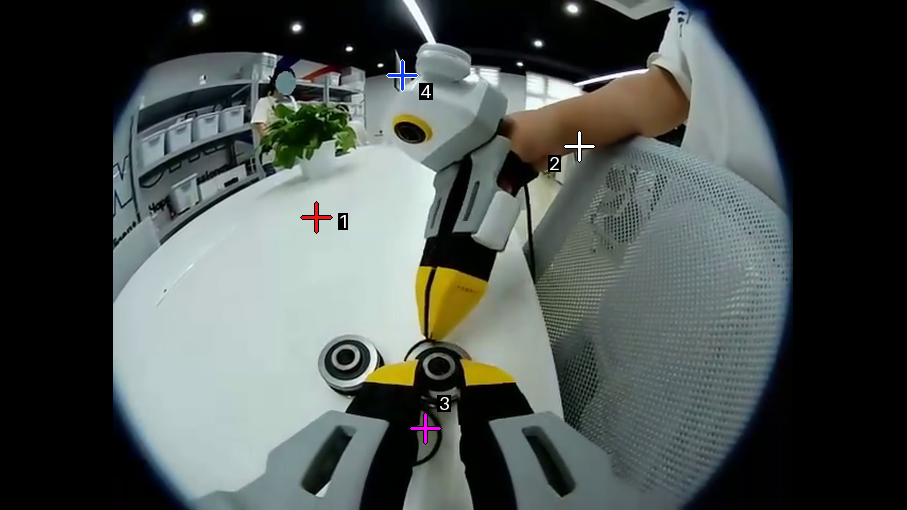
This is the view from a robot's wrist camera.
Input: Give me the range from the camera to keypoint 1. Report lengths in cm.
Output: It's about 35.6 cm away.
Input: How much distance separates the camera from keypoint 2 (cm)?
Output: 17.2 cm, roughly.
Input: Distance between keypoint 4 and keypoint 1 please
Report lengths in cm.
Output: Close to 194.4 cm.
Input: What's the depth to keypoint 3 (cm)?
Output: Roughly 10.3 cm.
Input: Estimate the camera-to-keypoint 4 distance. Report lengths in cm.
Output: That's 149.5 cm.
